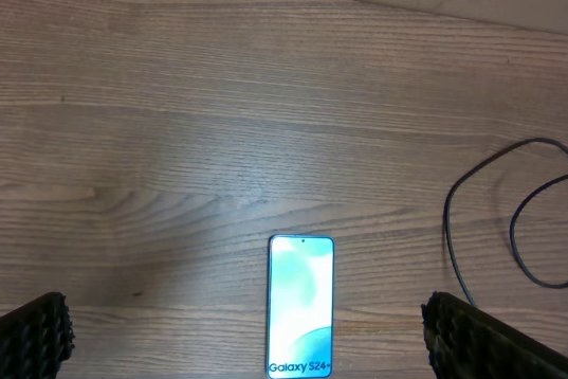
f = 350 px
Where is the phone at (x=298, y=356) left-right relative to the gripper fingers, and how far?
2.6in right
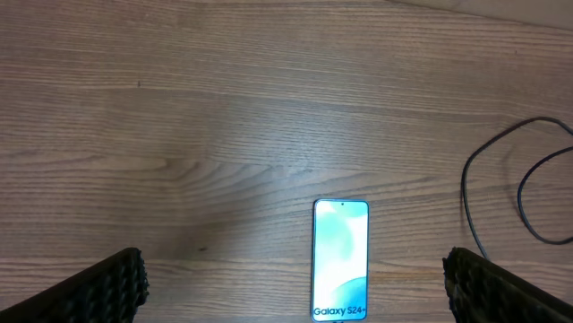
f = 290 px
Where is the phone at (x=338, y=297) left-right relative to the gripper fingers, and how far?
2.6in right
